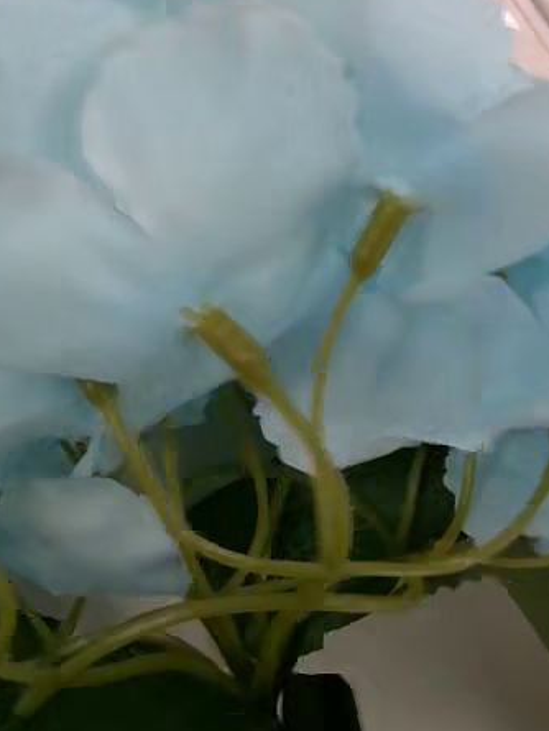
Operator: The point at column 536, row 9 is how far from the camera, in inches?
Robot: 5.5in
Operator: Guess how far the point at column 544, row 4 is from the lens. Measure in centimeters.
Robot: 13.9cm
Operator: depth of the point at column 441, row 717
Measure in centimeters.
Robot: 13.7cm
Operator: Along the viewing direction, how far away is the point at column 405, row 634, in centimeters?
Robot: 13.7cm
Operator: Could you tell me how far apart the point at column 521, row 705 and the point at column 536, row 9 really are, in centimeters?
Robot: 14.8cm
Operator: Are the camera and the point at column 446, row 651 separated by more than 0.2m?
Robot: Nope
